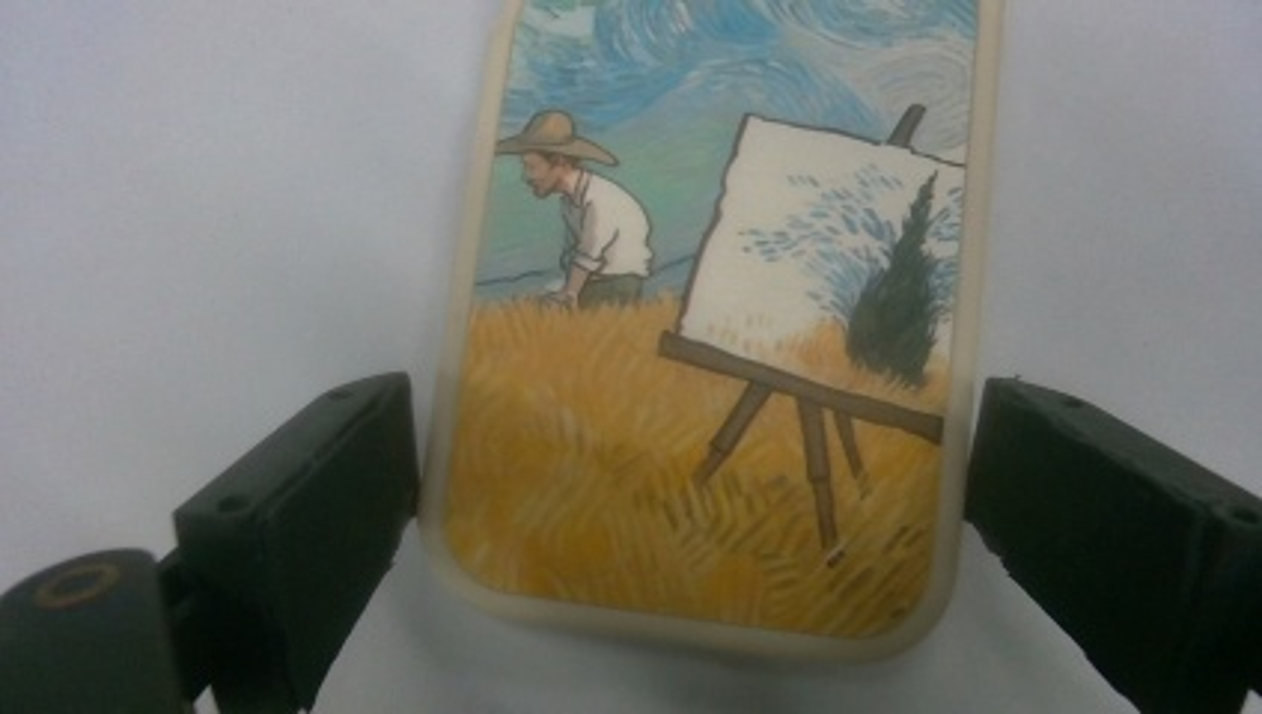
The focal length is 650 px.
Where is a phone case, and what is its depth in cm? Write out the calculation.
Location: (703, 400)
Opposite edges: (456, 284), (974, 336)
Size in the image = sqrt((974 - 456)^2 + (336 - 284)^2) = 521 px
Real size ≈ 7.2 cm
Depth = focal length * real size / size in the image = 650 * 7.2 / 521 = 9.0 cm
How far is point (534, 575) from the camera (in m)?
0.100
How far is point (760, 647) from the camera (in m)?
0.099
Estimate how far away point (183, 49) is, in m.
0.115
